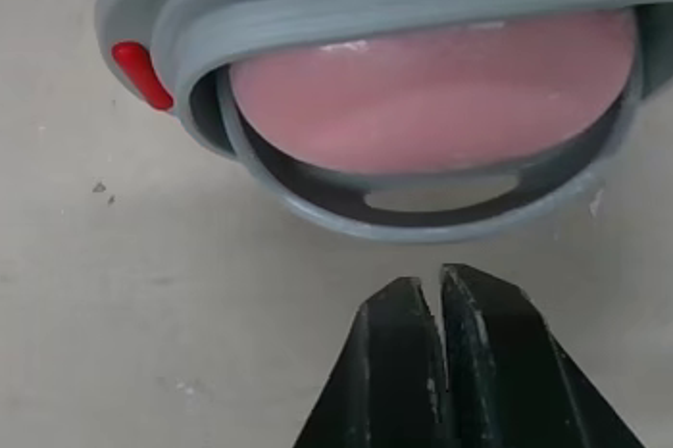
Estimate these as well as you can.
<question>Along its longest axis, how long is the pink soap bar near (473, 97)? Round it. Write numbers in words.</question>
<answer>Five centimetres.</answer>
<question>3 centimetres wide hole, the pink soap bar near (473, 97) pass or not
Yes or no?</question>
<answer>Yes.</answer>
